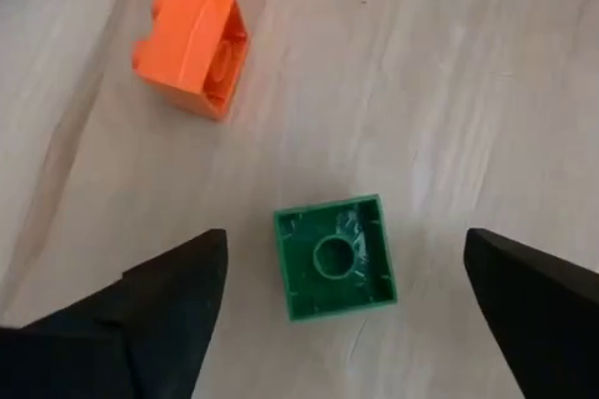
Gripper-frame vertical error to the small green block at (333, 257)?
0.009 m down
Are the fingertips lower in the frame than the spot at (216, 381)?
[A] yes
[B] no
B
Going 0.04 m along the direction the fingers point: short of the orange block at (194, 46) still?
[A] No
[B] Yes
A
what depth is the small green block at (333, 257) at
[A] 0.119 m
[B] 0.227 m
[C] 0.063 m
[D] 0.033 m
A
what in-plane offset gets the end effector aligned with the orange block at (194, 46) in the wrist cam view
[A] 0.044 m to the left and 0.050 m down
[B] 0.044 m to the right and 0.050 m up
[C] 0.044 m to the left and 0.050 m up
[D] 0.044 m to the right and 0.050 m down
C
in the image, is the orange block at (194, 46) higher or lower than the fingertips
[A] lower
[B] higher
B
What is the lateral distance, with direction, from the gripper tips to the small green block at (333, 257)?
0.004 m to the left
